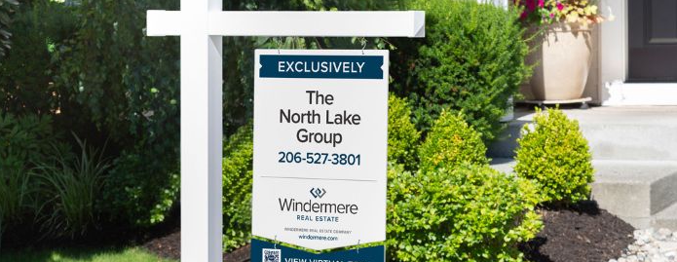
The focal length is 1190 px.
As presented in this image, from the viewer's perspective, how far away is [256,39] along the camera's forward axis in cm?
700

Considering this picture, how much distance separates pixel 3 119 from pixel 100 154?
0.66m

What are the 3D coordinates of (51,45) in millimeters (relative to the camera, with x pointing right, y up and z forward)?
(-1851, 553, 7610)

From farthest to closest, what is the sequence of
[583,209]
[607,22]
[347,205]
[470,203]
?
[607,22]
[583,209]
[470,203]
[347,205]

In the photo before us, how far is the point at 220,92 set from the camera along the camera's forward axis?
4182mm

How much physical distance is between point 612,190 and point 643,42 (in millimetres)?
3301

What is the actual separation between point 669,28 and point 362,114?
6754mm

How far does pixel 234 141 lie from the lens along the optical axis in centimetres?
666

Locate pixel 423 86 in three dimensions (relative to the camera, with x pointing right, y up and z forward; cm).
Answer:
(57, 30, 806)

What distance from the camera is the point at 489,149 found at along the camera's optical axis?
28.3 ft

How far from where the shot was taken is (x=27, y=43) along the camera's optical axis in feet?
25.1

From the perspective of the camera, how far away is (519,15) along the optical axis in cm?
885

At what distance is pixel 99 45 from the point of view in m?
7.08

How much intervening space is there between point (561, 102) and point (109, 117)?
4.04m

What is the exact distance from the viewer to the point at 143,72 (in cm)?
696

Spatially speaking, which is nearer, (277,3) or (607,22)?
(277,3)

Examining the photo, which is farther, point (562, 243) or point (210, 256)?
point (562, 243)

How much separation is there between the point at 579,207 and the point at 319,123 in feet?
11.2

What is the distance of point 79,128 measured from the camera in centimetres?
781

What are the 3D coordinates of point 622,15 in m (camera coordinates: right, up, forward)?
(2.39, 0.97, 10.10)

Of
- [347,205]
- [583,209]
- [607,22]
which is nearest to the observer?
[347,205]

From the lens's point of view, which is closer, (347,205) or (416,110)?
(347,205)

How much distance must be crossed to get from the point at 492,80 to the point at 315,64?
4043mm
